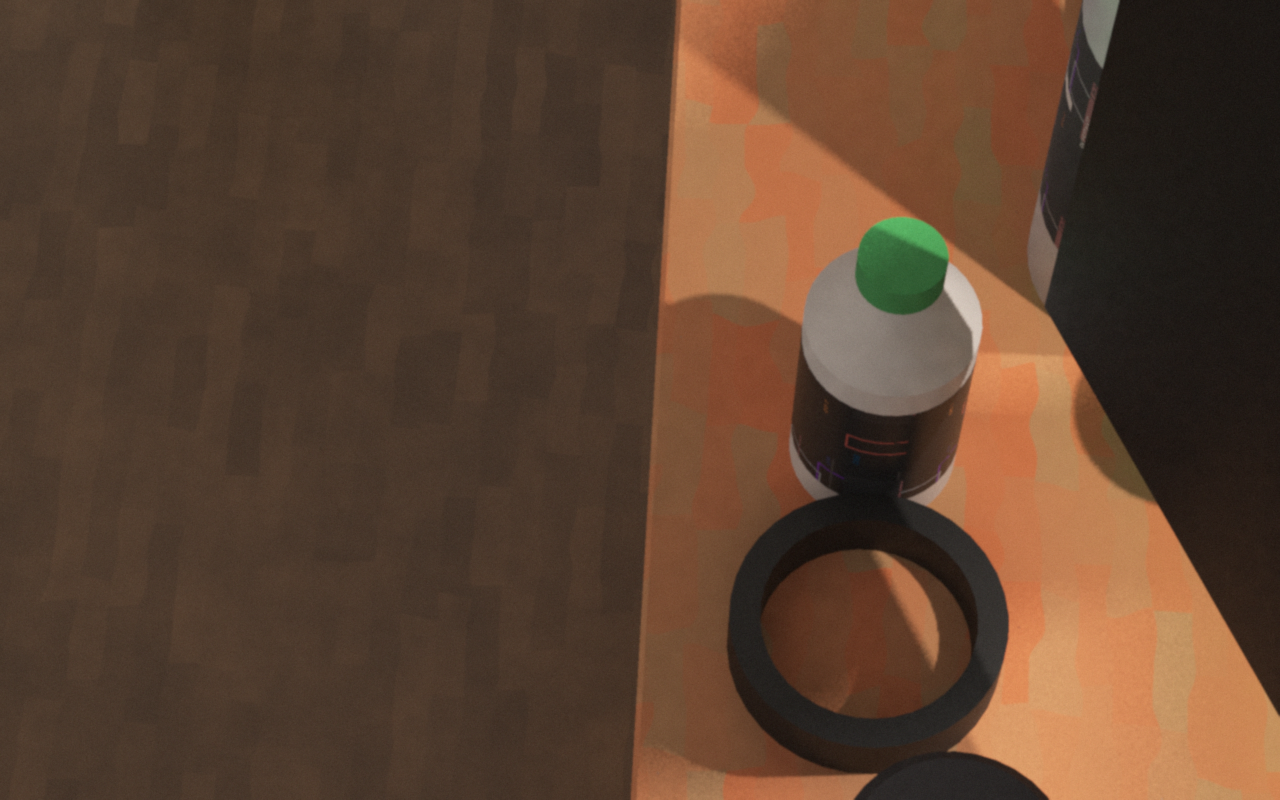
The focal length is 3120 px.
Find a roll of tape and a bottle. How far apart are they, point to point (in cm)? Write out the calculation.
Roll of tape: at (890, 535), depth: about 111.3 cm
Bottle: at (884, 367), depth: about 104.4 cm
Difference in the image plane: about 6.0 cm
Depth difference = 111.3 - 104.4 = 6.9 cm
Total distance = sqrt(difference in the image plane^2 + depth difference^2) = sqrt(6.0^2 + 6.9^2) = 9.1 cm
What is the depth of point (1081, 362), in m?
0.994
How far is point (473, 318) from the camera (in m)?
2.261
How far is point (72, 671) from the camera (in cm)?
212.4
